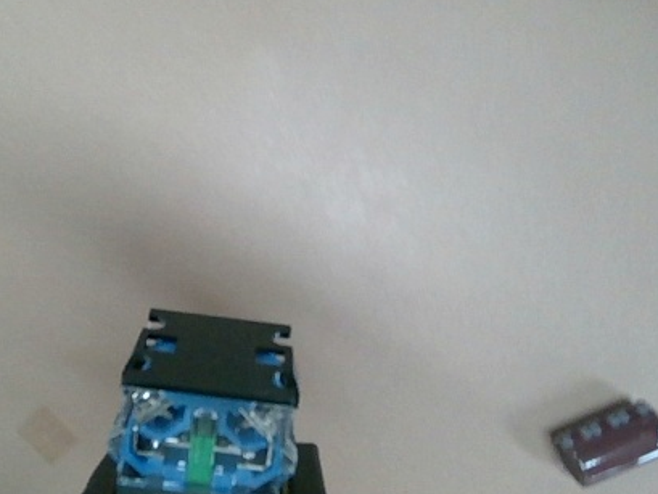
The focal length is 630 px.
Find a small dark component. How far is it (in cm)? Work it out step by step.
Location: (625, 435)
Endpoints: (599, 409), (625, 469)
Apparent span = sqrt((625 - 599)^2 + (469 - 409)^2) = 65 px
Actual span ≈ 3.4 cm
Depth = focal length * actual span / apparent span = 630 * 3.4 / 65 = 33.0 cm
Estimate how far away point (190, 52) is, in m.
0.348
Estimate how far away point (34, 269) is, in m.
0.360
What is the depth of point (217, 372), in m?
0.130
